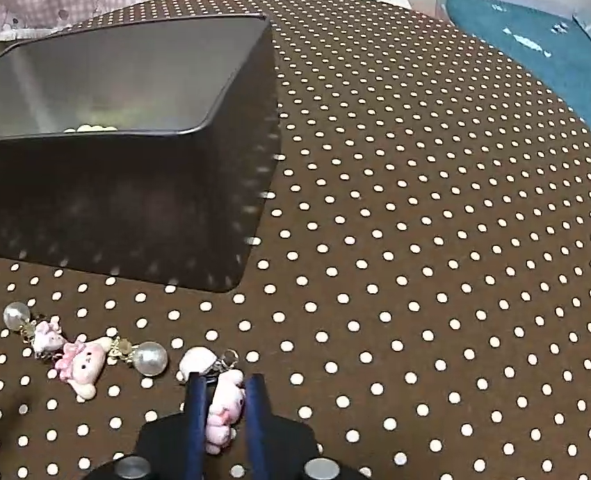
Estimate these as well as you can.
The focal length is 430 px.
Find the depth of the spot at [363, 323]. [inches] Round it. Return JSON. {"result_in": 6}
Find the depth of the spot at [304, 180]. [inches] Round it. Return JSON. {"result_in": 8}
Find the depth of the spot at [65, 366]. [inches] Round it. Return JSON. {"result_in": 5}
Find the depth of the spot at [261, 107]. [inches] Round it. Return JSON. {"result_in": 6}
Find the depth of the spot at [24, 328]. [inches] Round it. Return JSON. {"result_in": 5}
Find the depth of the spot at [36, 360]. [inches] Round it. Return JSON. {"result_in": 5}
